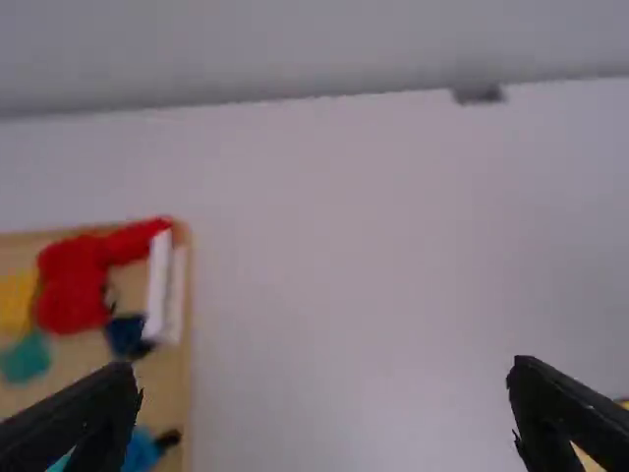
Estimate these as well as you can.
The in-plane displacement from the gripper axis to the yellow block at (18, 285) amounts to 289 mm left and 125 mm down.
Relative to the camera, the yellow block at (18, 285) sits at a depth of 359 mm.
